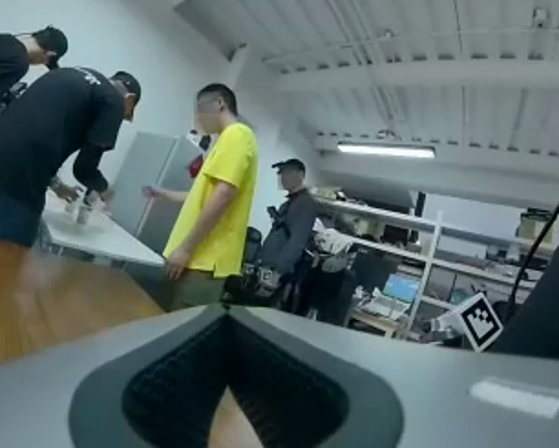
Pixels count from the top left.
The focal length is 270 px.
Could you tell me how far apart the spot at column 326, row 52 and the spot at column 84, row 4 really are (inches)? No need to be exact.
~84 in

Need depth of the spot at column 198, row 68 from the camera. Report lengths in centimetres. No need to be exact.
~225 cm

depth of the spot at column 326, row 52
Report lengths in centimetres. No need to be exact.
~231 cm

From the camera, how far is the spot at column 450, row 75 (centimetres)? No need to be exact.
~190 cm

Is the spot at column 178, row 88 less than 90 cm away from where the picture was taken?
no

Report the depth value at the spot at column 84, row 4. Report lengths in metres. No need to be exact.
~1.27 m

